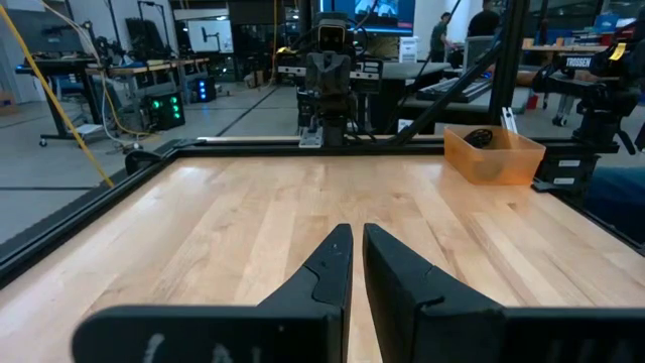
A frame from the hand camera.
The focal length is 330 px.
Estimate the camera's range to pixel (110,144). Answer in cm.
The depth is 385 centimetres.
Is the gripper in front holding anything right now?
No, its black fingers aren't holding anything.
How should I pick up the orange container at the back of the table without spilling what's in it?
Grip its sides and keep it level.
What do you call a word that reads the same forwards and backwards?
It's called a palindrome.
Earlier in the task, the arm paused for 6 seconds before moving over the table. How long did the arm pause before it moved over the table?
6 seconds
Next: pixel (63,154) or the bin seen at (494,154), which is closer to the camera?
The bin seen at (494,154) sits closer.
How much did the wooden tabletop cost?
Can't tell from the photo.
